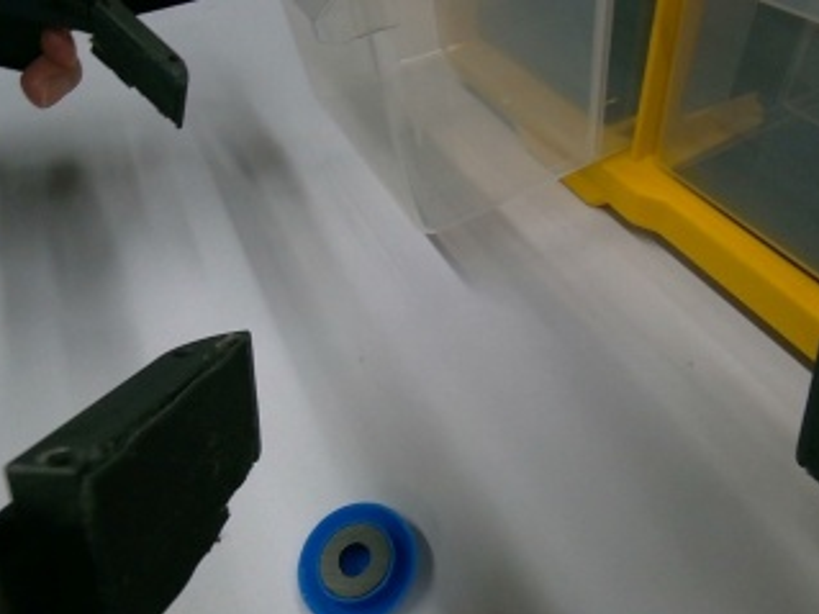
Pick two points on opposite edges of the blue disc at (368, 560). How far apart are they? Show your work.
Physical size ≈ 3.0 cm
Edge pixels: (299, 560), (417, 560)
Size in the image = 417 − 299 = 118 px
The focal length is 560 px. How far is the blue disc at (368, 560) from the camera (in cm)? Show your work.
Distance from the camera = focal length × physical size / size in the image = 560 × 3.0 / 118 = 14.2 cm
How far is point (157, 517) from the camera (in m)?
0.062
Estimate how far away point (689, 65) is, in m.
0.168
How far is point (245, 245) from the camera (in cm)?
22.8
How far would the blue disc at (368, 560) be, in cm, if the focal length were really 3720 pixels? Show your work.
Distance from the camera = focal length × physical size / size in the image = 3720 × 3.0 / 118 = 94.6 cm
